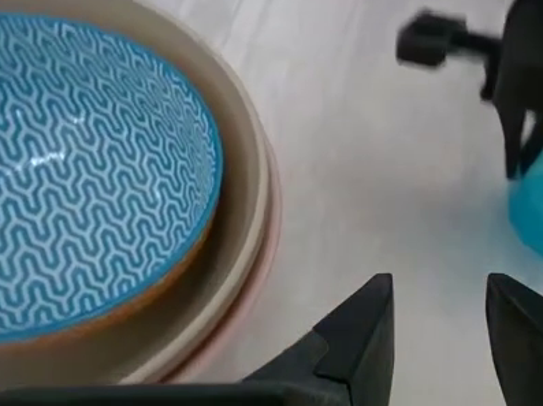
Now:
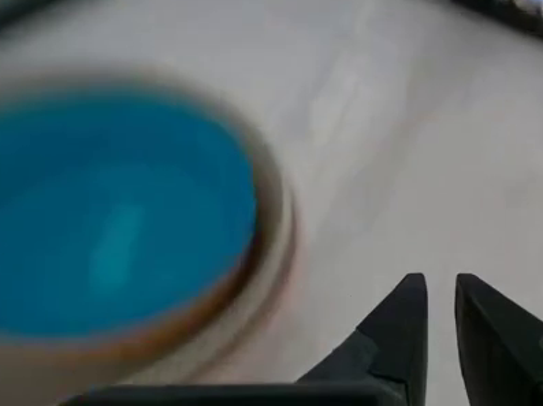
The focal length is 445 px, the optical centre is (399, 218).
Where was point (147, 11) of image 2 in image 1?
out of view
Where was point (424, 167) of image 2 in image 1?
[391, 104]
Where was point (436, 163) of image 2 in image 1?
[403, 99]
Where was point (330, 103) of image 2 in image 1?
[283, 28]
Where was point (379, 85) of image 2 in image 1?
[335, 6]
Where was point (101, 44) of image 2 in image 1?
out of view
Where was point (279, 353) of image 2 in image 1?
[261, 320]
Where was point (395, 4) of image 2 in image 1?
out of view
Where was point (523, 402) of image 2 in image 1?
on the gripper
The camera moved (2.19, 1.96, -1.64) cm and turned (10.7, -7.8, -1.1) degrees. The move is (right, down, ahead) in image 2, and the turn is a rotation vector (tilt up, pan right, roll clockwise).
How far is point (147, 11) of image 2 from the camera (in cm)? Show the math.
Same point in image 1: out of view, so can't triangulate
Estimated depth ≈ 39.7 cm
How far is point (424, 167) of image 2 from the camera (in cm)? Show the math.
Same point in image 1: (391, 104)
Lens distortion: small
Without the rotation = (391, 104) rotated by (-10.7, 7.8, 1.1) degrees = (453, 190)
Shift in x = 453 − 424 = 29 px
Pixels from centre = 453 − 399 = 54 px
Depth = (focal length × move right − pixels from centre × move ahead) / shift = (445 × 2.19 − 54 × (-1.64)) / 29 = (974.55 − (-88.56)) / 29 = 1063.11 / 29 = 36.7 cm
